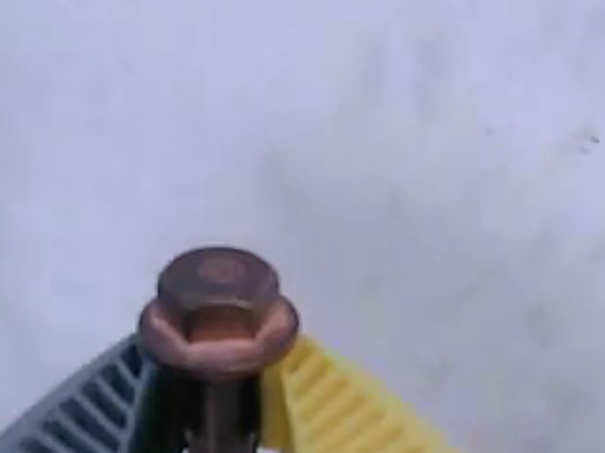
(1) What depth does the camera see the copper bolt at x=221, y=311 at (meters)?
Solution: 0.11 meters.
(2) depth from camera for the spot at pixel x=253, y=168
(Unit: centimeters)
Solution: 20 centimeters.
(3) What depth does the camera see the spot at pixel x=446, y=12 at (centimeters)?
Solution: 19 centimeters.
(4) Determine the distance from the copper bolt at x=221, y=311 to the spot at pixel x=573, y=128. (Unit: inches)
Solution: 4 inches.
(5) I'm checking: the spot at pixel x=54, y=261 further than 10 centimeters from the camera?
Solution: Yep.
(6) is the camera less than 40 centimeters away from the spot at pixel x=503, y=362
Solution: Yep.
